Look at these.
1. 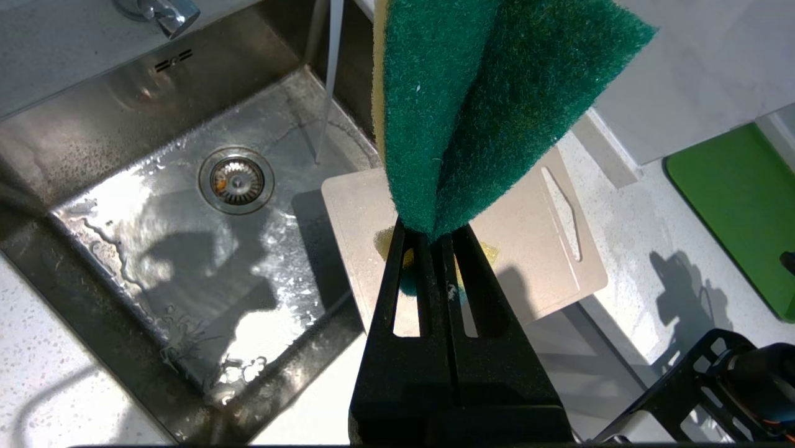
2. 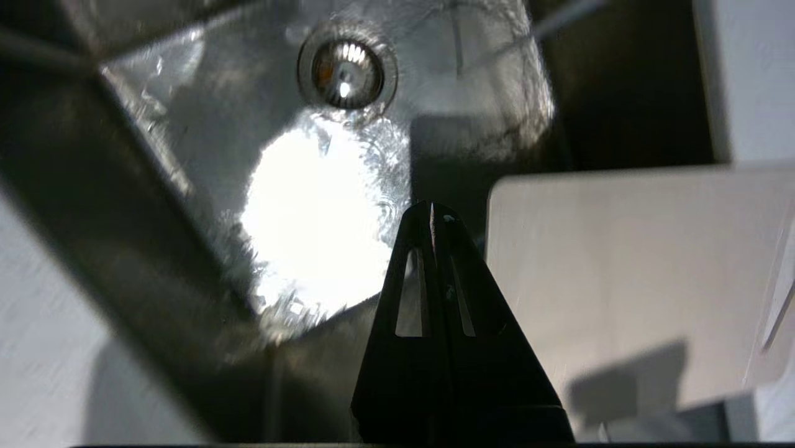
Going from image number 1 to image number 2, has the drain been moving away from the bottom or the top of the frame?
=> the bottom
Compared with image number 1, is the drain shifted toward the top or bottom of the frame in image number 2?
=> top
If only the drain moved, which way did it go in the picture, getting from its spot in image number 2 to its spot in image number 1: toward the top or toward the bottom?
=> toward the bottom
